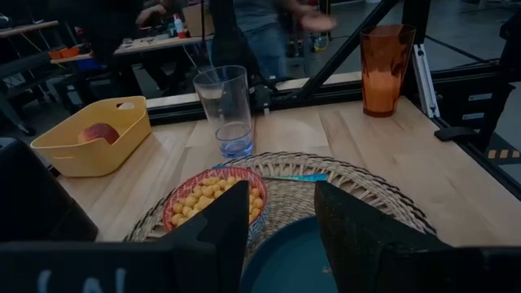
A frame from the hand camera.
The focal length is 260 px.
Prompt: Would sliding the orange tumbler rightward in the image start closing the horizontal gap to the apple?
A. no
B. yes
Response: A

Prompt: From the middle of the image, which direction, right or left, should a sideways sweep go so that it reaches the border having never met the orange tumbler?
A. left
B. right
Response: A

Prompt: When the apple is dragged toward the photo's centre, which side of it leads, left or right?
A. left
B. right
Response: B

